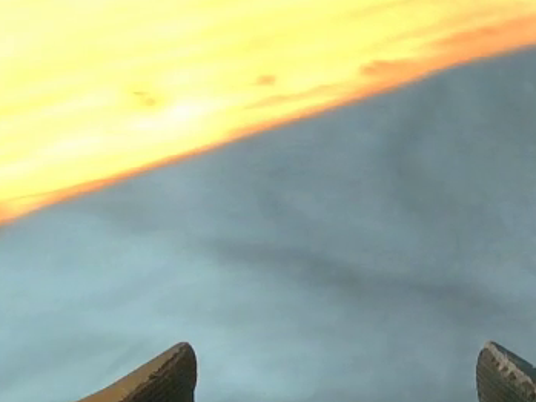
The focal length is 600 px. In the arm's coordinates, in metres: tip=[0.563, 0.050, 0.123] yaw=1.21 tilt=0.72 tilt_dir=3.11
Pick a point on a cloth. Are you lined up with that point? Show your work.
Cloth: pixel (524, 200)
Spot straight below the gripper: (404, 281)
Error right in the picture ~ 0.044 m
Error up in the picture ~ 0.034 m
Picture right, in the arm's axes = (cos(yaw), sin(yaw)) = (cos(1.21), sin(1.21)) = (0.353, 0.936)
Picture up, in the arm's axes = (-sin(yaw), cos(yaw)) = (-0.936, 0.353)
Move = error right * picture right + error up * picture up = 0.044 * (0.353, 0.936) + 0.034 * (-0.936, 0.353) = (-0.016, 0.053) m
New position = tip + move = (0.563, 0.050) + (-0.016, 0.053) = (0.547, 0.103) m
Length of the move = sqrt((-0.016)**2 + 0.053**2) = 0.055 m
Lined up (within 0.02 m)? 0.055 >= 0.02, so no
